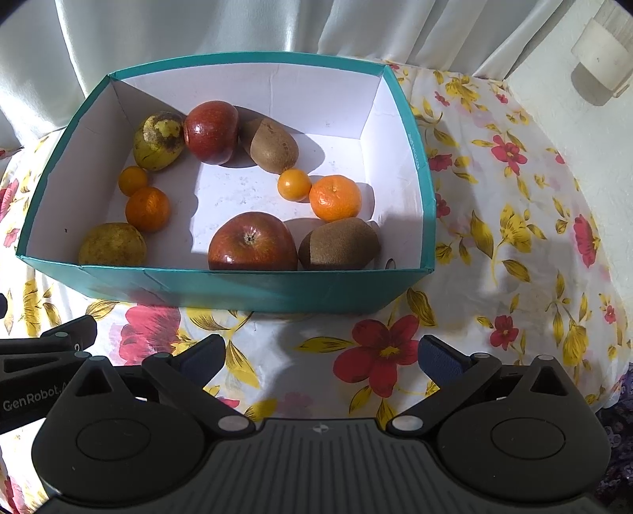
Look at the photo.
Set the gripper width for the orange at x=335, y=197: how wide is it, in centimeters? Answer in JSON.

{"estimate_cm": 4.5}

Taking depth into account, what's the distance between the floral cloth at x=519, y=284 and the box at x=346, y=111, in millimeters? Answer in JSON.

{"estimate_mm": 268}

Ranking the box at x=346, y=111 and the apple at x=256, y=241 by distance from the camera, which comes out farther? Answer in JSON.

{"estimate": "box"}

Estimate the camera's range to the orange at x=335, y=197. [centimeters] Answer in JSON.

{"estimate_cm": 24.5}

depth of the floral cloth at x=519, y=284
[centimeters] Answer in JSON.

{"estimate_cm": 27.8}

